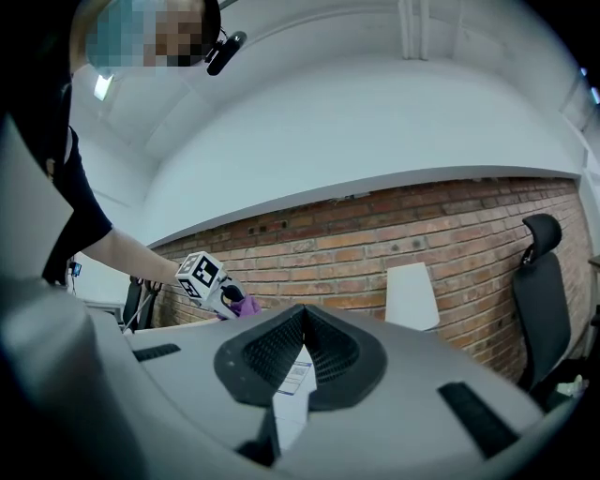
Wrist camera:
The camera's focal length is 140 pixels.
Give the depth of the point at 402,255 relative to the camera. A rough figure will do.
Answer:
46 cm
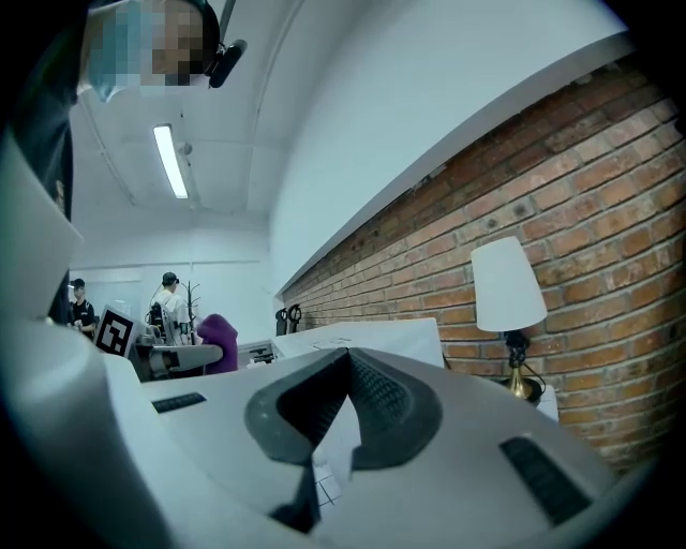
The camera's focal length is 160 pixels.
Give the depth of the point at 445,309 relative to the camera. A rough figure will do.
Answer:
49 cm
